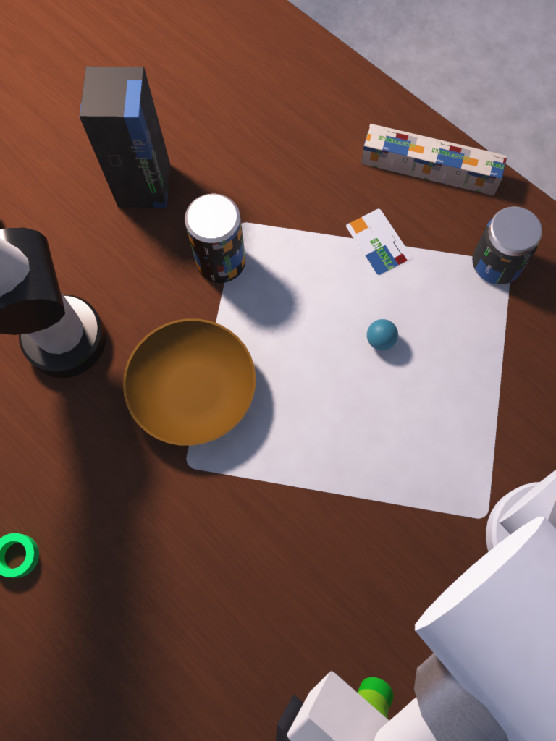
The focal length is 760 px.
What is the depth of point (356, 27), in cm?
229.6
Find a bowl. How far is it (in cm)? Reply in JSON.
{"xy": [189, 381], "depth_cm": 95.9}
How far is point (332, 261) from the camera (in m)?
1.011
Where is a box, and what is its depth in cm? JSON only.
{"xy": [433, 159], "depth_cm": 100.7}
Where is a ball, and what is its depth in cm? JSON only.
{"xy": [382, 334], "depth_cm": 93.7}
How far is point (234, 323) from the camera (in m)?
0.987
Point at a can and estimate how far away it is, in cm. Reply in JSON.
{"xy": [216, 237], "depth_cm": 88.9}
